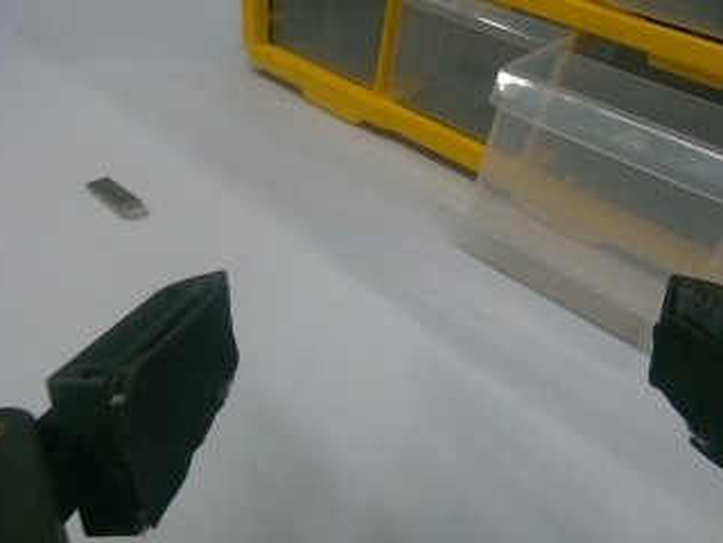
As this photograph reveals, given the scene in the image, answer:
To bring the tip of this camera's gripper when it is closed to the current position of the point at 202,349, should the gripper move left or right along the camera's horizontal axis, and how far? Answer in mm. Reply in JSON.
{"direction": "left", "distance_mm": 42}

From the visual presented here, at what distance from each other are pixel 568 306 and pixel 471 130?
5.48 inches

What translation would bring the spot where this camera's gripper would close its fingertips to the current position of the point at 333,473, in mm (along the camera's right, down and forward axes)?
(-25, 62, 55)

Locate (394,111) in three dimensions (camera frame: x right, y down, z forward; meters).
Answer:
(0.023, -0.111, 0.342)

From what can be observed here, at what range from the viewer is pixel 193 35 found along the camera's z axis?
46.8 centimetres

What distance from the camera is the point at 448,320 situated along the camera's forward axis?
0.23 m

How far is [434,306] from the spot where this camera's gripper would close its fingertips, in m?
0.12

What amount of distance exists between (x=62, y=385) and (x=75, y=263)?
0.19 meters

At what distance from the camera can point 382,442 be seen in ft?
0.58

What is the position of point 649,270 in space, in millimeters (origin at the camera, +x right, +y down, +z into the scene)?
(124, 0, 202)

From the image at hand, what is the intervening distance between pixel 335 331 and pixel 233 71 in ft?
0.97

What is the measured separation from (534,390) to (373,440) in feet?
0.24

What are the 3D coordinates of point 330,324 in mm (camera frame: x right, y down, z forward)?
(-13, 23, 218)

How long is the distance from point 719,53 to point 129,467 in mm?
275

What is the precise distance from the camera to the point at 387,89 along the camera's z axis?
13.76 inches

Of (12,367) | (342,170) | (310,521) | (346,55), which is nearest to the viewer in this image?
(310,521)

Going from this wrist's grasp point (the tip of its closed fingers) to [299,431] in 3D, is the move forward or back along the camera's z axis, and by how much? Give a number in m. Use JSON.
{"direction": "forward", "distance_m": 0.066}

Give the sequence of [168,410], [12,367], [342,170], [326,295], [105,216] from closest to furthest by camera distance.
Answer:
[168,410], [12,367], [326,295], [105,216], [342,170]

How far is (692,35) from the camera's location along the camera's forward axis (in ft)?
0.73

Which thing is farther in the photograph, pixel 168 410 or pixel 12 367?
pixel 12 367

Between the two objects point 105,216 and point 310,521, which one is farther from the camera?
point 105,216

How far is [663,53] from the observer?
0.751 ft

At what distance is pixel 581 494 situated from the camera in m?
0.17

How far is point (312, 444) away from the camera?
174 mm

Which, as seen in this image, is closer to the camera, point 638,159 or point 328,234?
point 638,159

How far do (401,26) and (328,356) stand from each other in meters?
0.23

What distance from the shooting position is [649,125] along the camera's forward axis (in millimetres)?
170
